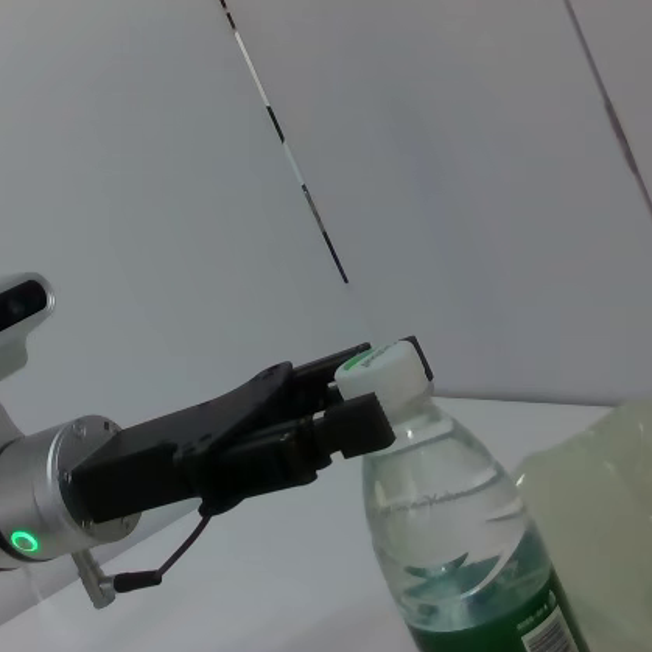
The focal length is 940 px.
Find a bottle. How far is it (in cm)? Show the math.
Pixel: (458, 546)
Edge pixels: (373, 547), (515, 487)
Size in pixels = sqrt((515 - 373)^2 + (547 - 487)^2) = 154 px
Real size ≈ 5.9 cm
Distance = focal length * real size / size in pixels = 940 * 5.9 / 154 = 36.0 cm
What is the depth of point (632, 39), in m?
0.56
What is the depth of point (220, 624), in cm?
64.0
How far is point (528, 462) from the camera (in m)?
0.50
